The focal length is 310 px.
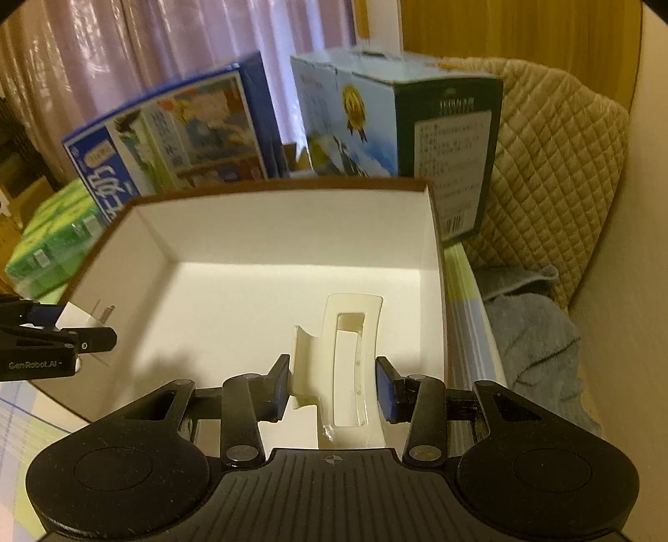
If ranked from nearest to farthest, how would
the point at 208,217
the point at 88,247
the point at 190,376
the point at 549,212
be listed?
the point at 190,376 → the point at 208,217 → the point at 88,247 → the point at 549,212

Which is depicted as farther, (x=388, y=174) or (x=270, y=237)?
(x=270, y=237)

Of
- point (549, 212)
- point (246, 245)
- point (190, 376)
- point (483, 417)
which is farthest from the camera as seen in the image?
point (549, 212)

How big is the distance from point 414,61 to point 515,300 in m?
0.410

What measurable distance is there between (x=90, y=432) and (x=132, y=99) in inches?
14.53

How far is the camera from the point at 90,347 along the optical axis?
16.8cm

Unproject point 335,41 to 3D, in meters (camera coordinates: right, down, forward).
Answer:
(0.005, -0.940, 0.913)

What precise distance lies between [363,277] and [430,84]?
8.25 inches

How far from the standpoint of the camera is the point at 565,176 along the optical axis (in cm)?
40.5

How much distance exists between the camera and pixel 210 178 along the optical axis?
33.8 centimetres

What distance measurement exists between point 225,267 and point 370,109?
0.829 ft

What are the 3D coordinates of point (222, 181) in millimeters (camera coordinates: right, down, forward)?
(-133, -129, 344)

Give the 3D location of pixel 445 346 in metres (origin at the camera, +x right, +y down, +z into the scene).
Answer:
(0.062, 0.032, 0.163)

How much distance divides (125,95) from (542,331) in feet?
5.489

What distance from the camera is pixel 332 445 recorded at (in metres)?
0.110

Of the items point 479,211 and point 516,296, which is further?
point 516,296

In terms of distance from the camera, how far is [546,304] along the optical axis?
0.467m

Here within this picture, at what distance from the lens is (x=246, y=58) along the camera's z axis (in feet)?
0.822

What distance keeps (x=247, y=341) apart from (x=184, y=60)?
4.101ft

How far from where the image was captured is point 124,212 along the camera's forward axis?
0.303 metres

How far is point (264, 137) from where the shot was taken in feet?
1.015

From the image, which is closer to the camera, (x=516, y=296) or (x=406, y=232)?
(x=406, y=232)

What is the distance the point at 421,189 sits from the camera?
253 millimetres
